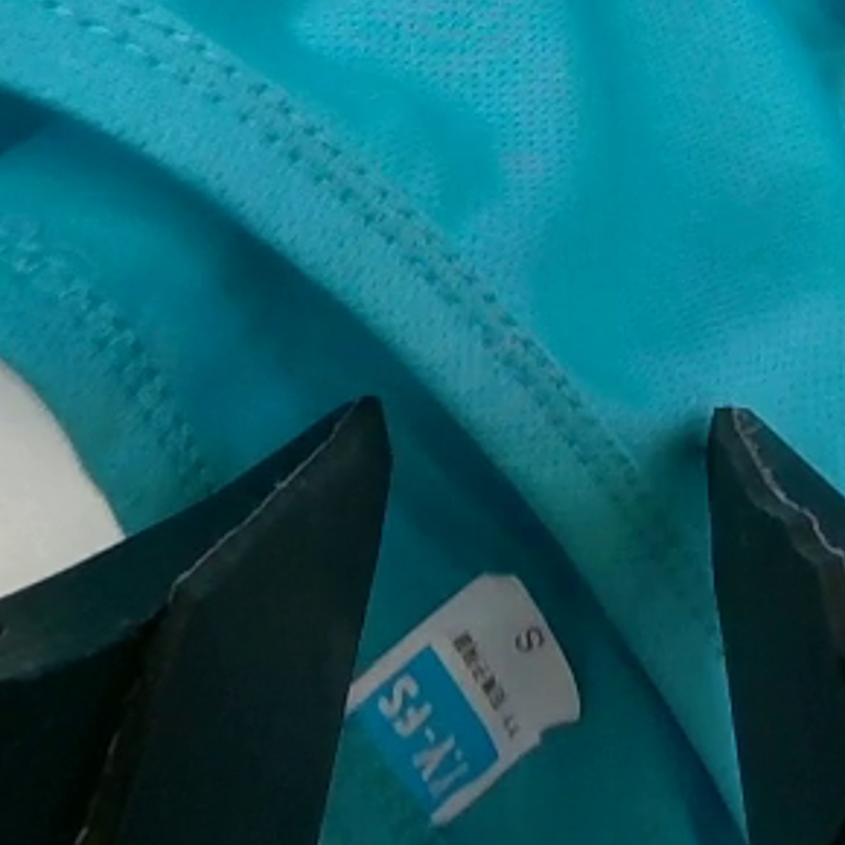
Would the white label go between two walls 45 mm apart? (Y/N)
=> Y
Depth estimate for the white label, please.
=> approximately 153 mm
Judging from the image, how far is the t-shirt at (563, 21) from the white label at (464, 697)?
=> approximately 95 mm
